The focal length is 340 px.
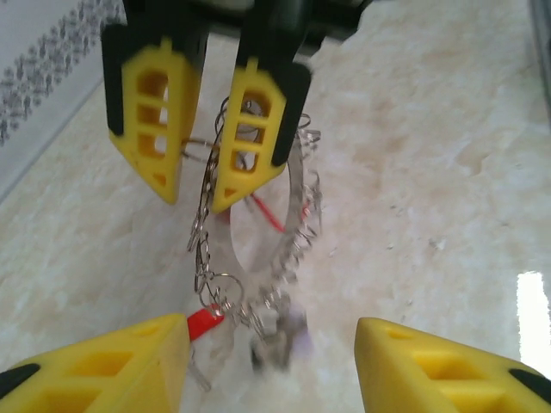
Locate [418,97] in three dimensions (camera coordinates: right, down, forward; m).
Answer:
(0.186, -0.140, 0.421)

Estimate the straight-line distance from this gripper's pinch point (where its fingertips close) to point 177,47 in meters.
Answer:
0.093

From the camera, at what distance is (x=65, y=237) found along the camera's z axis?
43.6 cm

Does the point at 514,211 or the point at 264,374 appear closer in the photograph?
the point at 264,374

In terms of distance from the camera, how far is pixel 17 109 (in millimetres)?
559

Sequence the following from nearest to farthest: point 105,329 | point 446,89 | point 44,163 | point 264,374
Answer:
point 264,374, point 105,329, point 446,89, point 44,163

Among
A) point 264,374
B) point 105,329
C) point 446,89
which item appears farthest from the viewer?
point 446,89

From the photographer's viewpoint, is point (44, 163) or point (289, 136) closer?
point (289, 136)

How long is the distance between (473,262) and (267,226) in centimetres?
19.7

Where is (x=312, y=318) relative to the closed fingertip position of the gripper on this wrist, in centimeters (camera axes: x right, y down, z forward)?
(3.7, 6.3, 20.5)

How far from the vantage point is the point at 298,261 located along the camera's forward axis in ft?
1.098

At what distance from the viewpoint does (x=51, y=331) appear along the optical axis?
35.9 centimetres

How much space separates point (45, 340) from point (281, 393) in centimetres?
26.1

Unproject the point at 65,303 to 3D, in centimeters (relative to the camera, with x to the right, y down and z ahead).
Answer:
(-22.8, 10.5, 37.6)

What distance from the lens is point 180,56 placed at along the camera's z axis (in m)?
0.110

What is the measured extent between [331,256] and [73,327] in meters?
0.281

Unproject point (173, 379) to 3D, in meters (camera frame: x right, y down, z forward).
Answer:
(-0.024, 0.042, 0.083)

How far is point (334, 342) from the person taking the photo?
0.283 meters

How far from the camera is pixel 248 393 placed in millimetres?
277

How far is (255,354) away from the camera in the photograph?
11.49 inches

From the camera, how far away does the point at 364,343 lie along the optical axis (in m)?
0.087

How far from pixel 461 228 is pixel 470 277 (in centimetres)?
4.8

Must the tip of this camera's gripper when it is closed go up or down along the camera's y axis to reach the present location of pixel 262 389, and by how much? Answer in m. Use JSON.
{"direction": "down", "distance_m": 0.114}

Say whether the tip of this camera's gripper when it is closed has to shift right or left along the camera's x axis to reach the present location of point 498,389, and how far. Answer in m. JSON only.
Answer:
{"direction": "right", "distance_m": 0.039}

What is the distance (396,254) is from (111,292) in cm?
30.0

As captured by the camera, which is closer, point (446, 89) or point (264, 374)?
point (264, 374)

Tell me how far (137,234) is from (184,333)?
0.345 meters
